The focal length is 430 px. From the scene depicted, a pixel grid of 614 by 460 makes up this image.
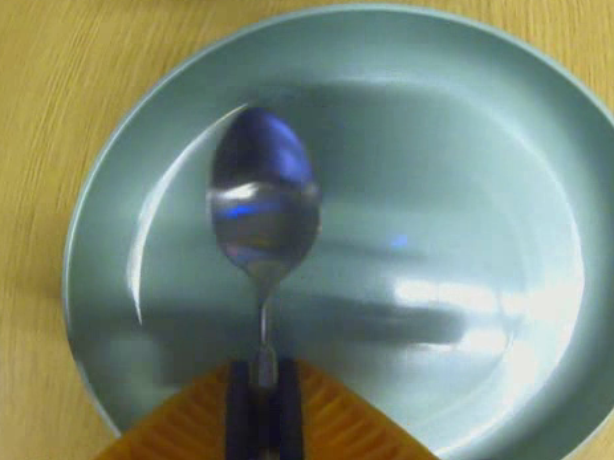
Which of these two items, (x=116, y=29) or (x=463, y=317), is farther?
(x=116, y=29)

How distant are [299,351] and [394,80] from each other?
0.375 ft

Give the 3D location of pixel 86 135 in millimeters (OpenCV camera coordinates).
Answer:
(-97, -47, 170)

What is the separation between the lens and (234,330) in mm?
150

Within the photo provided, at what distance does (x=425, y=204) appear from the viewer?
0.471ft

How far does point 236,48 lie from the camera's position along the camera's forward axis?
5.09 inches

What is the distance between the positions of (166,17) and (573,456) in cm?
28.1

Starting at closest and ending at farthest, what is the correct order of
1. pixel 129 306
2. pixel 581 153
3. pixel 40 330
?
pixel 581 153 < pixel 129 306 < pixel 40 330

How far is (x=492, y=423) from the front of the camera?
13.5cm

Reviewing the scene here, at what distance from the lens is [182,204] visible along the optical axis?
0.490 feet

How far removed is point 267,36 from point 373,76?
0.132 ft

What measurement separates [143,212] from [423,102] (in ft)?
0.357

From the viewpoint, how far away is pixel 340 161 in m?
0.147

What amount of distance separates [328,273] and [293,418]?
2.30 inches

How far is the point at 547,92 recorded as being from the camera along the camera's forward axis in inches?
4.90

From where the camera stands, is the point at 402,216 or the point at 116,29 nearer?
the point at 402,216

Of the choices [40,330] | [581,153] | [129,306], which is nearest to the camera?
[581,153]

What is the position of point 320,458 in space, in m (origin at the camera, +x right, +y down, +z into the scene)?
(0.004, 0.061, 0.089)

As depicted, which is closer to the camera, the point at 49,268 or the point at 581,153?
the point at 581,153

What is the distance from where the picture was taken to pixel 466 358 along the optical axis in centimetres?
14.0

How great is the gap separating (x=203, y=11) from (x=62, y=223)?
12.5 cm

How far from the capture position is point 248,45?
0.130 m

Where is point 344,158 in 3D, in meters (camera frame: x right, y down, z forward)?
(0.013, -0.028, 0.147)
